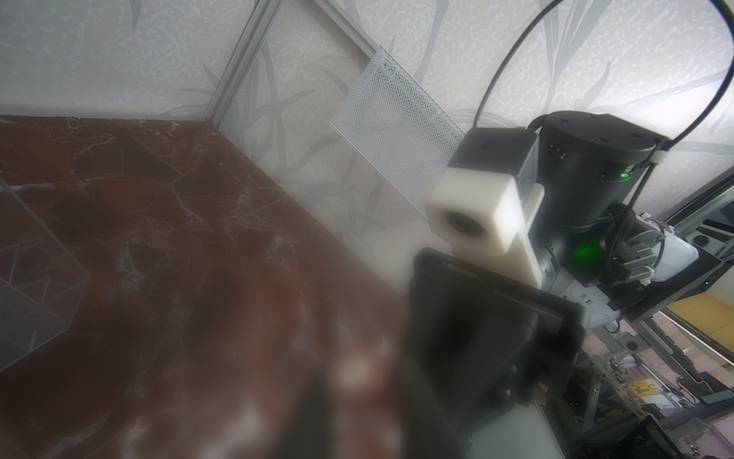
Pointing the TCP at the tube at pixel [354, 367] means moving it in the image up.
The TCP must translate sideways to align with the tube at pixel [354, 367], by 0.003 metres left.
